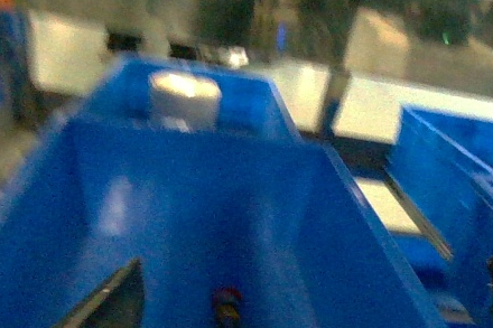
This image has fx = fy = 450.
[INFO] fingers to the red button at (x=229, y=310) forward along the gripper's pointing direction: 0.280 m
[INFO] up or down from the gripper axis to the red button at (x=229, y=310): down
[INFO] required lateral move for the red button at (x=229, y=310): left
